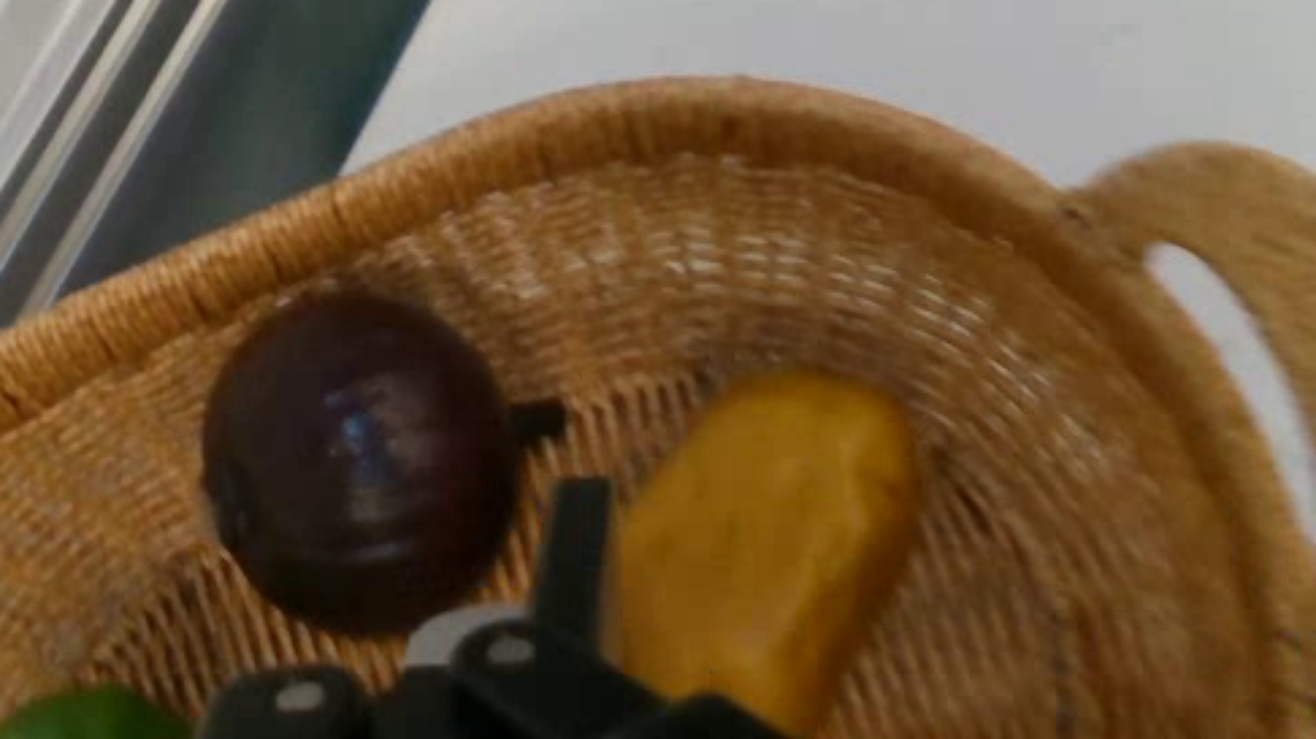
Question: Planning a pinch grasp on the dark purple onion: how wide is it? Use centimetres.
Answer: Close to 7.6cm.

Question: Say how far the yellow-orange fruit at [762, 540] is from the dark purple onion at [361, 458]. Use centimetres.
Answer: Estimated: 8.7cm.

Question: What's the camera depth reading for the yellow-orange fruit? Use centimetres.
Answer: I'd estimate 34.2cm.

